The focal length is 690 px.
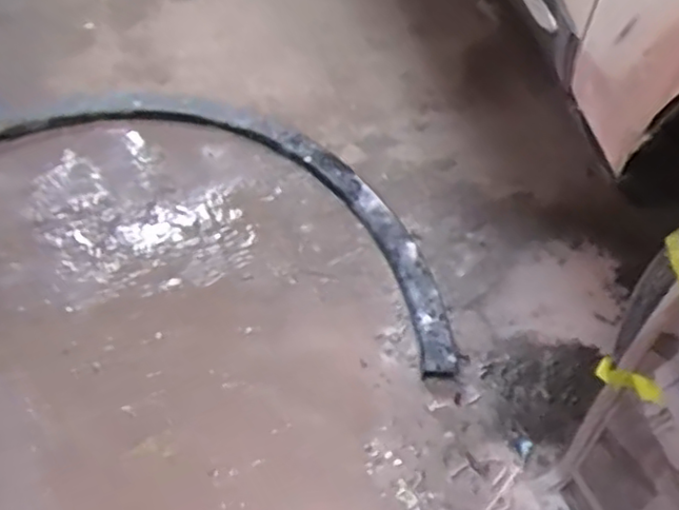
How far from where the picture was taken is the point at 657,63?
0.494m

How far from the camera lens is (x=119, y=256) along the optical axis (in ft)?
3.075

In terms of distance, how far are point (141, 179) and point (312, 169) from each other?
25.2 centimetres

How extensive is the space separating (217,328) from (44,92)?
1.745ft

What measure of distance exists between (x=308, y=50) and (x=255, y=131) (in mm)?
367

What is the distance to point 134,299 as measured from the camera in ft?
2.986

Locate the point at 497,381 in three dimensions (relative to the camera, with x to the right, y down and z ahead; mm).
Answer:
(197, 159, 879)

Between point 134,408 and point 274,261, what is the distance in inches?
10.27

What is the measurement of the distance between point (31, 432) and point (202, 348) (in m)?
0.223

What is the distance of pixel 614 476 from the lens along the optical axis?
731mm

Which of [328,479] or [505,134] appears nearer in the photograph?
[328,479]

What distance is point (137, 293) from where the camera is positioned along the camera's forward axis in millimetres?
913

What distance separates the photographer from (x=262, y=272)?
93.5 cm

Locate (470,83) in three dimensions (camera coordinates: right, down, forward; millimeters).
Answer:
(215, -282, 1143)

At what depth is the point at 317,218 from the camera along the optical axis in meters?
0.993

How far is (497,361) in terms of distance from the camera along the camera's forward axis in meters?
0.891

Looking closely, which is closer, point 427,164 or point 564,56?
point 564,56

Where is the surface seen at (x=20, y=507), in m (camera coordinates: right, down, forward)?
(-0.358, 0.282, 0.774)

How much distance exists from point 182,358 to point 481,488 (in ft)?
1.277

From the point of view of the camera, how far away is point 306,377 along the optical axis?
863 mm

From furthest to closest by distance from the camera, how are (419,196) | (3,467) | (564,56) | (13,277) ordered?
(419,196) > (13,277) > (3,467) > (564,56)

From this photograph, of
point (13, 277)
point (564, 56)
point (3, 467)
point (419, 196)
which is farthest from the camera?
point (419, 196)

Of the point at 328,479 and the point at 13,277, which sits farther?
the point at 13,277
